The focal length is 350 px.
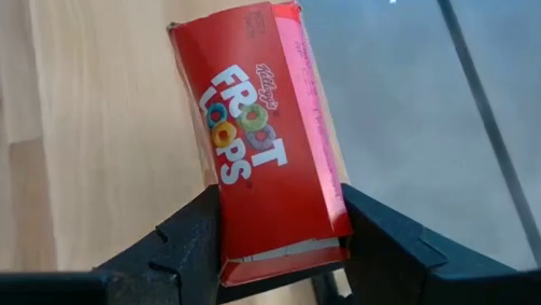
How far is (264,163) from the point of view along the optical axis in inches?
3.45

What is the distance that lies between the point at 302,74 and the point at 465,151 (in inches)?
67.43

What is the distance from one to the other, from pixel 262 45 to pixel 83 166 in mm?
171

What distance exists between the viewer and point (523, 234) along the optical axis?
1.570m

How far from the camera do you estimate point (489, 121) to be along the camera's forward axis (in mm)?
1661

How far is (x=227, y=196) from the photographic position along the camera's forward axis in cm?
8.9

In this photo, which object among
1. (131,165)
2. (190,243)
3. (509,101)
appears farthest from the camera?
(509,101)

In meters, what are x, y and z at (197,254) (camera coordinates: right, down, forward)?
(-0.015, 0.021, 0.072)

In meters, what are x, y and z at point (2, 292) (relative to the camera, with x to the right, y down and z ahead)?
(-0.027, 0.014, 0.034)

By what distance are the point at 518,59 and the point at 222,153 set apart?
2179mm

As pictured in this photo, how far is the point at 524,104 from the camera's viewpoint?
1743mm

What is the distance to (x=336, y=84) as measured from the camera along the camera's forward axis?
1.472 m

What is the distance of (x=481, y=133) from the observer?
1.630m

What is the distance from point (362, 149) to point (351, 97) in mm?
224

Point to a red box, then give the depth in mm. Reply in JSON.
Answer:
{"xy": [259, 164], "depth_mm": 88}

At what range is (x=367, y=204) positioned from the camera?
9.0 cm

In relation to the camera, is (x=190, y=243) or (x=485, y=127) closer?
(x=190, y=243)

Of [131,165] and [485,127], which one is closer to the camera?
[131,165]
